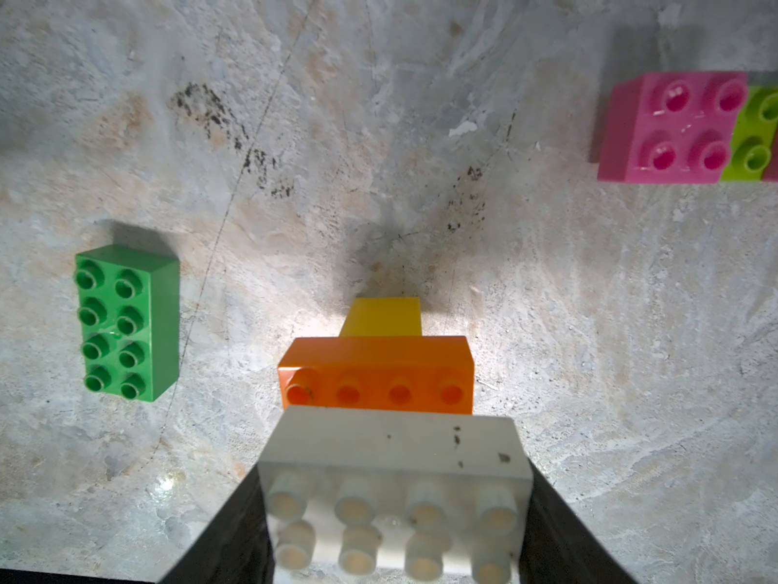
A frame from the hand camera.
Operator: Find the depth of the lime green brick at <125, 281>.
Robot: 13.6 cm.
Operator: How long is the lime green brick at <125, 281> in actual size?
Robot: 6.5 cm.
